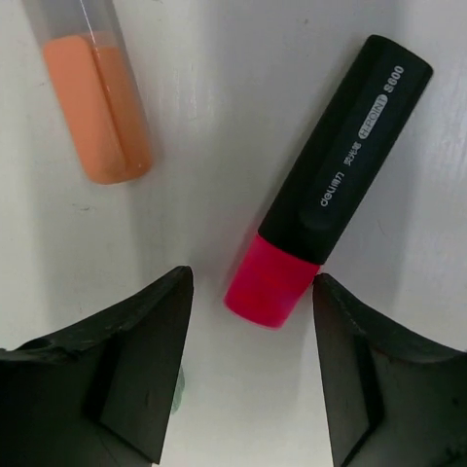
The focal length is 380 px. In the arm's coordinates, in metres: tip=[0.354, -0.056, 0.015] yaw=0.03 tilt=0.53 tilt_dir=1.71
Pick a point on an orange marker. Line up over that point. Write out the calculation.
Orange marker: pixel (89, 73)
Going straight down, the gripper lands at: (251, 279)
Offset right in the image ≈ -0.047 m
Offset up in the image ≈ 0.073 m
Image right, in the arm's axes = (cos(yaw), sin(yaw)) = (cos(0.03), sin(0.03)) = (1.000, 0.030)
Image up, in the arm's axes = (-sin(yaw), cos(yaw)) = (-0.030, 1.000)
Move = offset right · image right + offset up · image up = -0.047 · (1.000, 0.030) + 0.073 · (-0.030, 1.000) = (-0.049, 0.072) m
Goal = tip + move = (0.354, -0.056) + (-0.049, 0.072) = (0.305, 0.016) m
Length of the move = √((-0.049)² + 0.072²) = 0.087 m
Lined up before moving (within 0.02 m)? 0.087 ≥ 0.02, so no
